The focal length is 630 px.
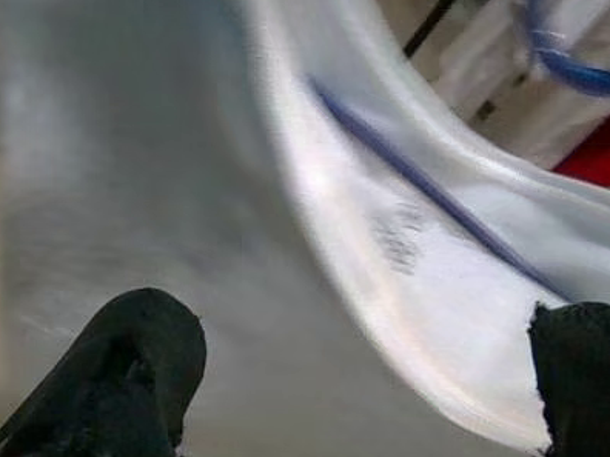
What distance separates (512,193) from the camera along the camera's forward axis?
0.195 metres

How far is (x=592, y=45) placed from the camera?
816 mm

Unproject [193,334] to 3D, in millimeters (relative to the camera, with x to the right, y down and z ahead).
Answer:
(-18, 17, 98)

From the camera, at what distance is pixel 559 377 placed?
9.1cm

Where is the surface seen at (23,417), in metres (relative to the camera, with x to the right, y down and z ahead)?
(-0.030, 0.020, 0.065)

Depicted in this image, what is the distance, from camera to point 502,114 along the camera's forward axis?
0.968m

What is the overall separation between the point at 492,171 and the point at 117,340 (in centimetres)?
14.4

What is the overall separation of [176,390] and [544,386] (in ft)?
0.189

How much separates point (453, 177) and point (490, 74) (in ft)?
2.778

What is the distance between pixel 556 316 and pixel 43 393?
0.245 ft

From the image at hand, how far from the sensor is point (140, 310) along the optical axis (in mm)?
87

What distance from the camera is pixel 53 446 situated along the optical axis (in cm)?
6.0

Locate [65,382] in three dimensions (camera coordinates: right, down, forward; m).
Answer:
(-0.027, 0.017, 0.069)

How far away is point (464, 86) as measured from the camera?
1023mm

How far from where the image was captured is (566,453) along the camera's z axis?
0.282 feet

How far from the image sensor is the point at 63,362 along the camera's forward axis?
74mm
